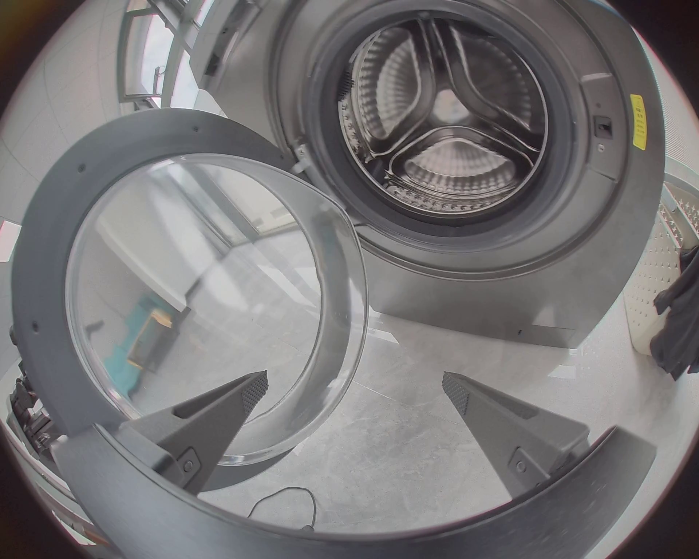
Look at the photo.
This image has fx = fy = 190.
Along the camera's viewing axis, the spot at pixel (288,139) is 0.25 m out.
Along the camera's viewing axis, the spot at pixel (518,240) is 0.19 m out.
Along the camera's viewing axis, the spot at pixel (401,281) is 0.41 m out.
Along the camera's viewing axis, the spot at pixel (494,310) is 0.32 m out.
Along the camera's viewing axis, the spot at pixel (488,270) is 0.27 m out.
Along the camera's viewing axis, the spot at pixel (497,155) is 0.32 m out.
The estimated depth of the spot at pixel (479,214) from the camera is 0.25 m.
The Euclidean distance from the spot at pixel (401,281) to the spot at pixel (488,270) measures 0.18 m.
